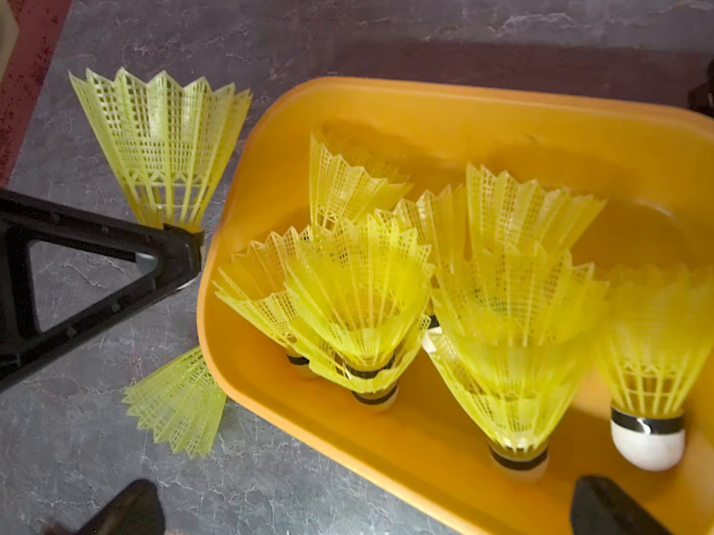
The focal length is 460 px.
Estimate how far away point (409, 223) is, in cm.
21.3
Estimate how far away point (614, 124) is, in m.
0.178
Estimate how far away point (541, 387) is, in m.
0.162
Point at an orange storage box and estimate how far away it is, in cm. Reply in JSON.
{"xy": [690, 186], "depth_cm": 18.5}
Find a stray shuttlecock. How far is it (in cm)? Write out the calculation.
Pixel: (178, 399)
Opposite edges: (157, 370), (208, 453)
Span in the image = √((208 - 157)² + (453 - 370)²) = 97 px
Real span ≈ 5.8 cm
Depth = focal length · real span / span in the image = 460 · 5.8 / 97 = 27.5 cm
